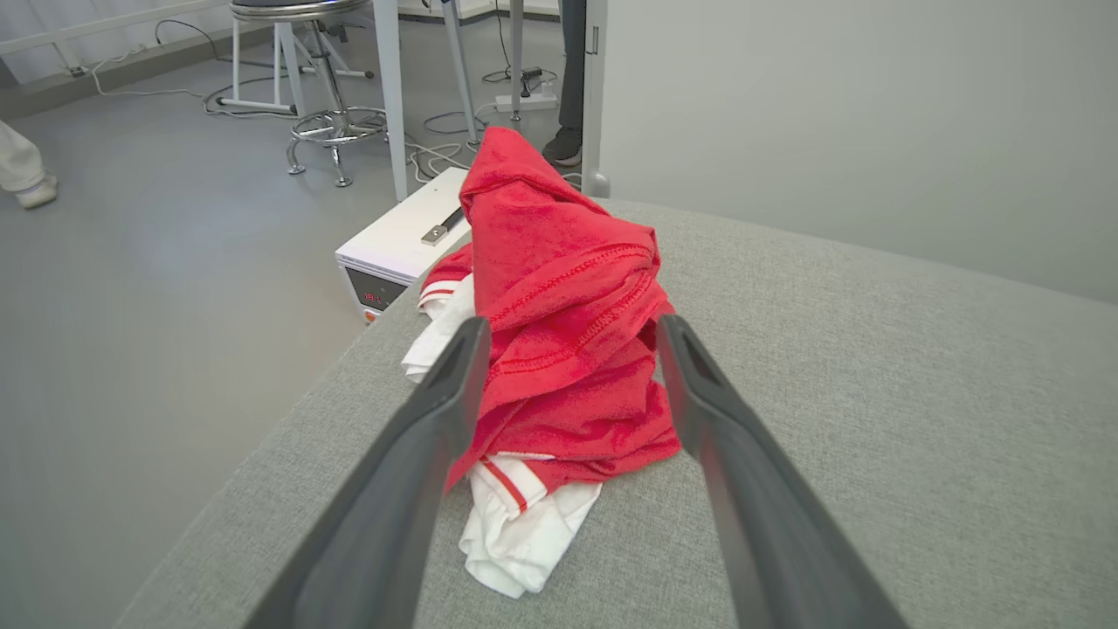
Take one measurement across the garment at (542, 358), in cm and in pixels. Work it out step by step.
True size ≈ 20.2 cm
Edge pixels: (489, 128), (581, 525)
Apparent size = √((581 − 489)² + (525 − 128)²) = 408 px
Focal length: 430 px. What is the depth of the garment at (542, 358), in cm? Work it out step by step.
Distance from the camera = focal length × true size / apparent size = 430 × 20.2 / 408 = 21.3 cm
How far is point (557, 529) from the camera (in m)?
0.18
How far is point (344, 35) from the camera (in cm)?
213.7
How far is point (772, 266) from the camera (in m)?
0.34
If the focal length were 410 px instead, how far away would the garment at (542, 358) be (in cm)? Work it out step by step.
Distance from the camera = focal length × true size / apparent size = 410 × 20.2 / 408 = 20.3 cm
